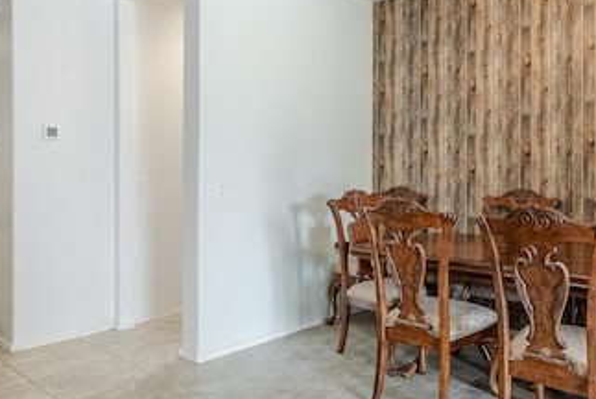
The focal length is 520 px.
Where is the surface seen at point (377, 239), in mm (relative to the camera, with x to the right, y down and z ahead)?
(422, 200, 2678)

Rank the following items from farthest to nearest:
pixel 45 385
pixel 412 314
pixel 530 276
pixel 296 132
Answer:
pixel 296 132 > pixel 45 385 > pixel 412 314 > pixel 530 276

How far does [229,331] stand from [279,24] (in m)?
2.23

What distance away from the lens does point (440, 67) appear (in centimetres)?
417

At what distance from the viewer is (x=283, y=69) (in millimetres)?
3964

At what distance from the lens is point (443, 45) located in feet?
13.6

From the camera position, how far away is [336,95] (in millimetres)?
4391

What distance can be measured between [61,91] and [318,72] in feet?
6.12

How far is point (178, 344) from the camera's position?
3.95 meters

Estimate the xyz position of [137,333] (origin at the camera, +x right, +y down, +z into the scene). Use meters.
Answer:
(-1.15, 0.98, 4.26)

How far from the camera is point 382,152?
4.67m

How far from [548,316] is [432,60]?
9.06 ft

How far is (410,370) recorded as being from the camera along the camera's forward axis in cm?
314

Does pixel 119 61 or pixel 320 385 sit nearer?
pixel 320 385

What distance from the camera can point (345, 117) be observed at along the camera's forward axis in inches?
177

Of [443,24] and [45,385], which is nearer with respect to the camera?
[45,385]

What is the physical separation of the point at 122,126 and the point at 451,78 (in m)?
2.60

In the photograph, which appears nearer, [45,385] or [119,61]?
[45,385]

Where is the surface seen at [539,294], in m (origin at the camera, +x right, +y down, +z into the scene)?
(0.99, 0.39, 2.02)

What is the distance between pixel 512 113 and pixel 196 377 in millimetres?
2797

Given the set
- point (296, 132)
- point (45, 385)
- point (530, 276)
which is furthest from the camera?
point (296, 132)

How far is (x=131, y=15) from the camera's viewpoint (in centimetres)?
421

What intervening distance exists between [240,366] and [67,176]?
6.18 ft
